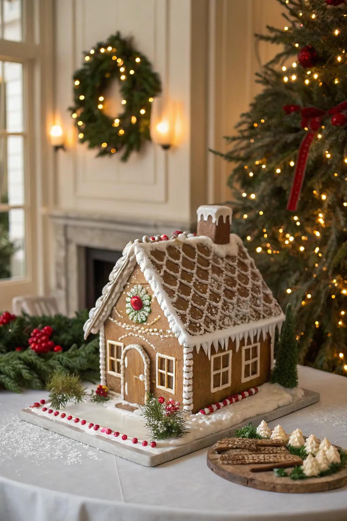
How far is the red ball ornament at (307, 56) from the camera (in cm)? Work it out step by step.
Endpoints: (307, 45), (307, 68)
True size ≈ 11.3 cm
Size in the image = 68 - 45 = 23 px
Focal length ≈ 610 px
Depth = focal length * true size / size in the image = 610 * 11.3 / 23 = 299.7 cm
